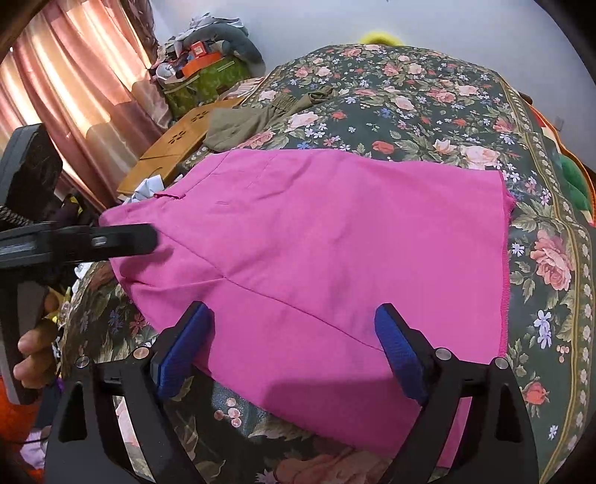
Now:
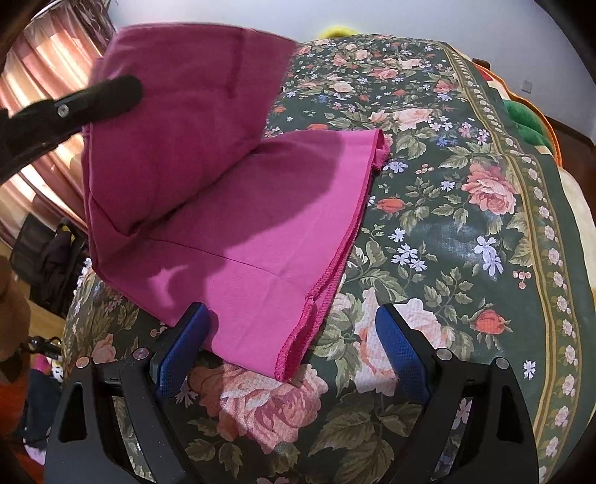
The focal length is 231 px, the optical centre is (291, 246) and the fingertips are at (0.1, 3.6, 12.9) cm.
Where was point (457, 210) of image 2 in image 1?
[526, 281]
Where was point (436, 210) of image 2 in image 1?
[508, 277]
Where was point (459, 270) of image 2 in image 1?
[521, 343]
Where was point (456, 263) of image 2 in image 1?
[519, 335]
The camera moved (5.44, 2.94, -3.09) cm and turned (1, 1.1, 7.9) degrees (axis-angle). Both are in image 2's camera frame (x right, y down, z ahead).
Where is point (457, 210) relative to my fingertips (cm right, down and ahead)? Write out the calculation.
Same point in image 1: (526, 281)
Lens distortion: too large to triangulate
Depth ≈ 13.5 cm
Right of the camera ≈ 12.1 cm
Down from the camera ≈ -2.6 cm
From the fingertips = (right, down, depth) − fingertips = (12.1, -2.6, 13.5) − (0.1, 3.6, 12.9) = (12.0, -6.2, 0.6) cm
If I closed now, would that point be between the fingertips? no
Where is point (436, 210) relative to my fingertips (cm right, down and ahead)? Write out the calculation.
Same point in image 1: (508, 277)
Lens distortion: too large to triangulate
Depth ≈ 14.7 cm
Right of the camera ≈ 10.8 cm
Down from the camera ≈ -2.7 cm
From the fingertips = (right, down, depth) − fingertips = (10.8, -2.7, 14.7) − (0.1, 3.6, 12.9) = (10.7, -6.3, 1.8) cm
If I closed now, would that point be between the fingertips? no
